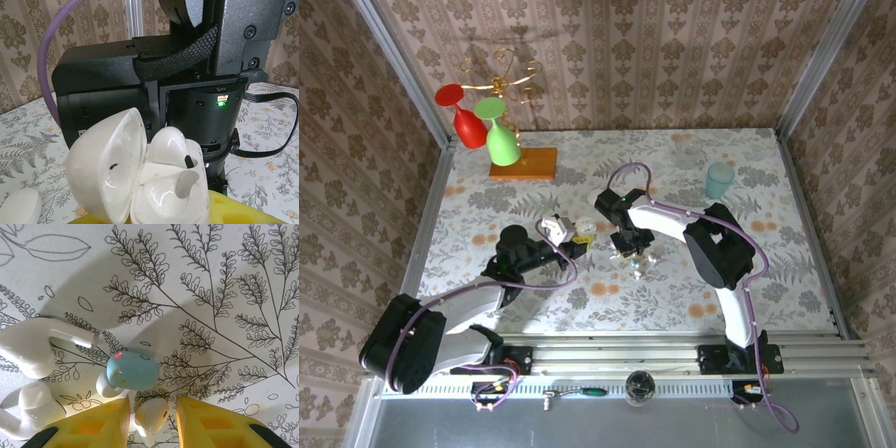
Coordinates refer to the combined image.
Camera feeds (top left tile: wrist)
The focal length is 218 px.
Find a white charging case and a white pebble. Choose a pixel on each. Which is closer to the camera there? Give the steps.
White charging case: at (170, 206), depth ≈ 5.5 cm
White pebble: at (16, 212), depth ≈ 25.5 cm
Compare the depths: 5.5 < 25.5
Closer to the camera: white charging case
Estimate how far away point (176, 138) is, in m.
0.073
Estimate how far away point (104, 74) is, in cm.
12.1
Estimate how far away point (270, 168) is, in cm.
35.1
